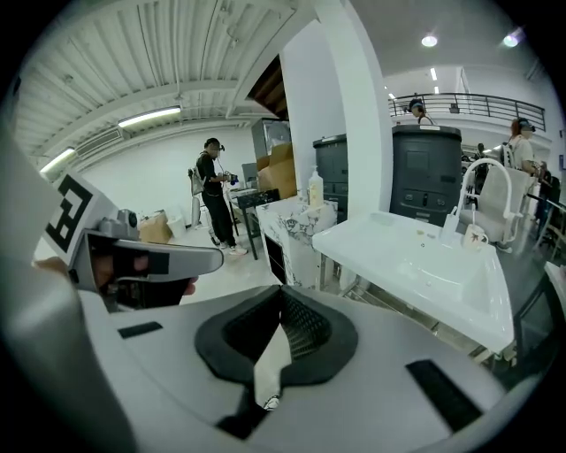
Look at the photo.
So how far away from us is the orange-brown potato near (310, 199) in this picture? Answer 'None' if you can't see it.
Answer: None
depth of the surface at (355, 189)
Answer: Its depth is about 77 centimetres.
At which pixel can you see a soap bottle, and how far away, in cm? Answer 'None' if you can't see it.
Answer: (316, 188), 93 centimetres
